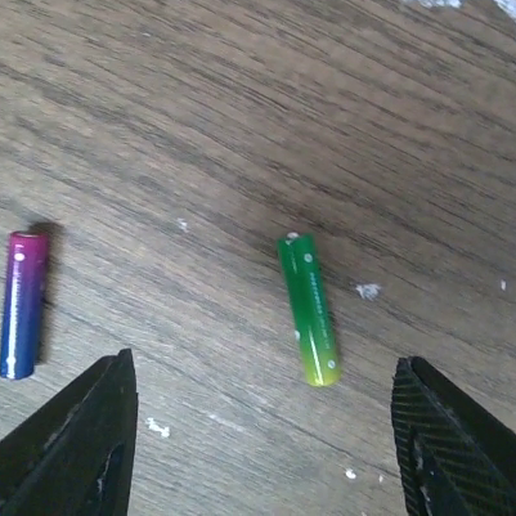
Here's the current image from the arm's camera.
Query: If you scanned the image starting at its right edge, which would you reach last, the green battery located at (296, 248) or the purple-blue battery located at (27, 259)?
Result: the purple-blue battery
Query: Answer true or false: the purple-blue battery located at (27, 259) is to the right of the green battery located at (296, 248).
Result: false
